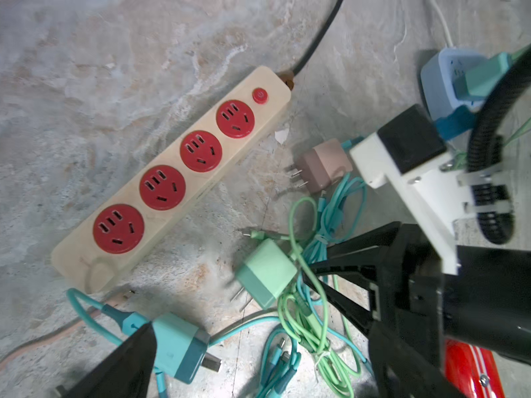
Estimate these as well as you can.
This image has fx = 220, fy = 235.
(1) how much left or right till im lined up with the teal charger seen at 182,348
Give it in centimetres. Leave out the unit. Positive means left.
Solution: +5.8
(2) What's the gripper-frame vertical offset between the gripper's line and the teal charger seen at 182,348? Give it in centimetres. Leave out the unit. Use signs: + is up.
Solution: -7.4
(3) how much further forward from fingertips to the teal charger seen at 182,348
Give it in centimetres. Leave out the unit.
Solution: 3.8
